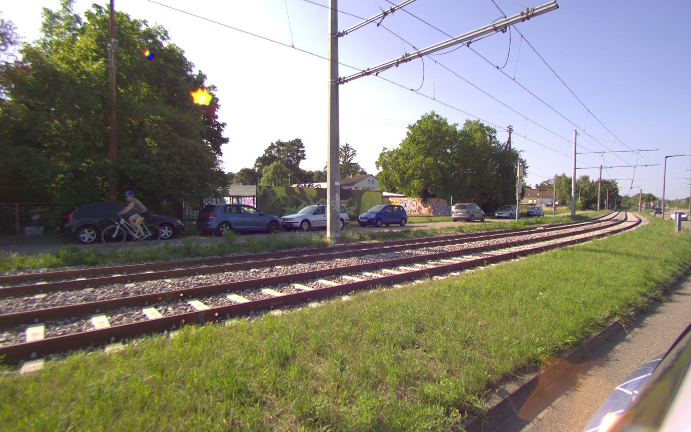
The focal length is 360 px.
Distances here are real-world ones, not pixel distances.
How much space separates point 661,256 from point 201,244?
13.8 meters

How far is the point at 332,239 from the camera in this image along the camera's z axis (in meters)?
13.4

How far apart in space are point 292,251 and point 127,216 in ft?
19.2

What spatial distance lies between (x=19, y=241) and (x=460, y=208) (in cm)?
2884

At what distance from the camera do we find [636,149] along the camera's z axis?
126 feet

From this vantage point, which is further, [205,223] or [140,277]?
[205,223]

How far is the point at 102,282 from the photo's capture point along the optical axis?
21.7 ft

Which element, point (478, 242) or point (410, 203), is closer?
point (478, 242)

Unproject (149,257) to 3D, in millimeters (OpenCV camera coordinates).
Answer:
(-5024, 1139, 9364)

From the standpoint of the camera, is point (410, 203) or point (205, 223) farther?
point (410, 203)

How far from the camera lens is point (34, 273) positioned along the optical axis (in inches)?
300

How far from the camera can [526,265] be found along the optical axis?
736 centimetres

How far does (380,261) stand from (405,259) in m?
1.00

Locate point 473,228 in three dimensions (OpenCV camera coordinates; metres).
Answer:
(7.62, 0.91, 20.53)

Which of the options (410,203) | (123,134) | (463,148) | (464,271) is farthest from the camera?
(410,203)

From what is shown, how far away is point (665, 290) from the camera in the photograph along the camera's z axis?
6483 mm

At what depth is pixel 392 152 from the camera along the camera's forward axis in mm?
49320

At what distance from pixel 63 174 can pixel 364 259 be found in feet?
41.6

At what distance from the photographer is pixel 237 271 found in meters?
8.20

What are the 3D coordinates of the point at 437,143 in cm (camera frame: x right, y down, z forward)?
(1210, -826, 4484)

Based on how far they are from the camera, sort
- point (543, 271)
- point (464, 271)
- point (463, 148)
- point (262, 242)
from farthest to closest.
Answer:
point (463, 148) > point (262, 242) > point (464, 271) > point (543, 271)

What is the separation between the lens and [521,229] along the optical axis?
23.1 meters

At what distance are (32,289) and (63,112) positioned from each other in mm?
11751
